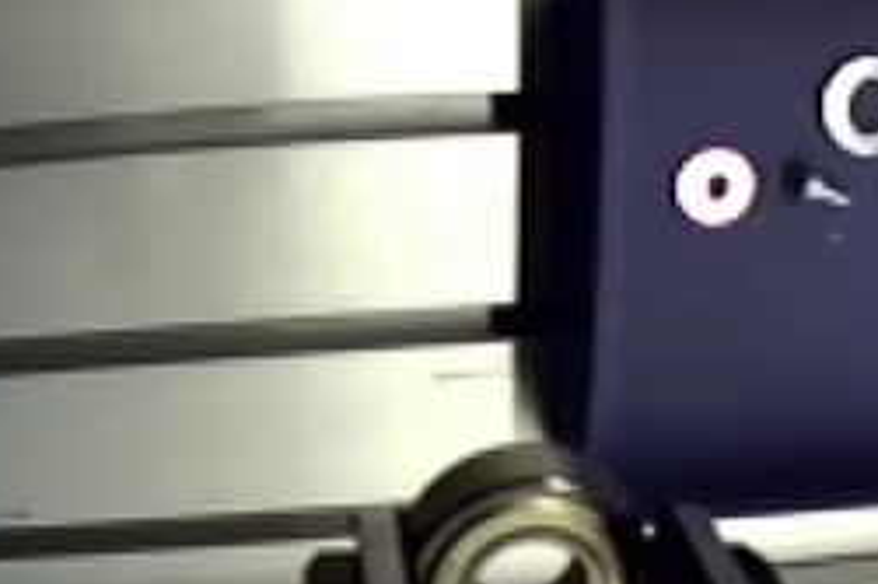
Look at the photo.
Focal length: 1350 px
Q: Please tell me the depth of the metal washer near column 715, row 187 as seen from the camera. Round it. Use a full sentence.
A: The depth of the metal washer near column 715, row 187 is 11 inches.
